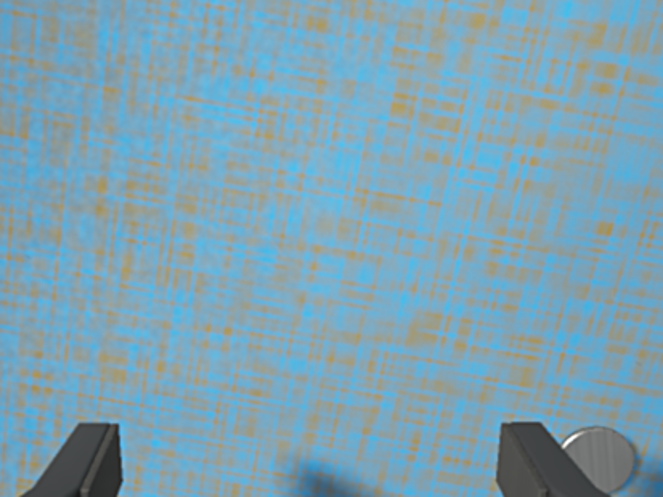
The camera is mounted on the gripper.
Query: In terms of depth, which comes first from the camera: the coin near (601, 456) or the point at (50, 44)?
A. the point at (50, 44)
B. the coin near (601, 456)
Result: A
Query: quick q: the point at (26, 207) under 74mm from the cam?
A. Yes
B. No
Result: B
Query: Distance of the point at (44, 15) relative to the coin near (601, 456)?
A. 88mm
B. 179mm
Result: B
